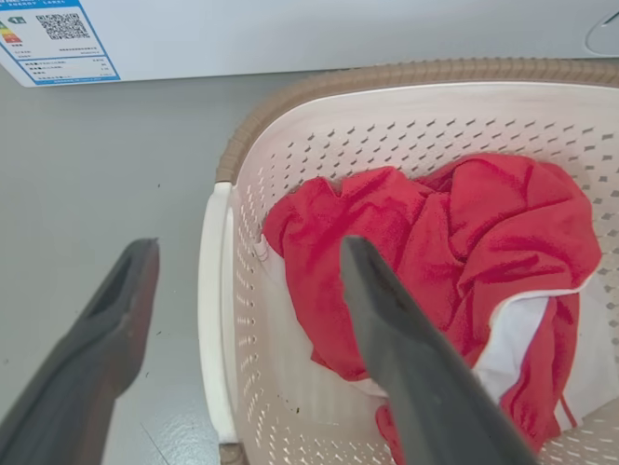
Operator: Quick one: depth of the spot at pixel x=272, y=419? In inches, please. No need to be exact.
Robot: 11 inches
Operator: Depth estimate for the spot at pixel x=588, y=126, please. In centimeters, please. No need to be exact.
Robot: 28 centimeters
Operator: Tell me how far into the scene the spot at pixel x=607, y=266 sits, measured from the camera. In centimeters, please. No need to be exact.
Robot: 34 centimeters
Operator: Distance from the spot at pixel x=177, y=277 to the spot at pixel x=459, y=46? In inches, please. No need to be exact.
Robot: 11 inches
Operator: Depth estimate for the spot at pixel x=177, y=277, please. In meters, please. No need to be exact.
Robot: 0.33 meters
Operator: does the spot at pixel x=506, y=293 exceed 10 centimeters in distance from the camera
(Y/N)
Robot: Y
